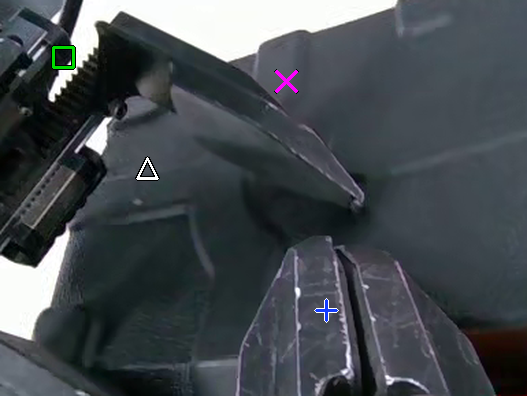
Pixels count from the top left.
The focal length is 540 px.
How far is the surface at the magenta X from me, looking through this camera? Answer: 0.172 m
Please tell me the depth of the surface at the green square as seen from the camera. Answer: 0.133 m
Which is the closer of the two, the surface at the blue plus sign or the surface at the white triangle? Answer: The surface at the blue plus sign
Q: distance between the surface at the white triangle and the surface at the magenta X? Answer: 0.050 m
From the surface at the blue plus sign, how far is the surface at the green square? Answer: 0.095 m
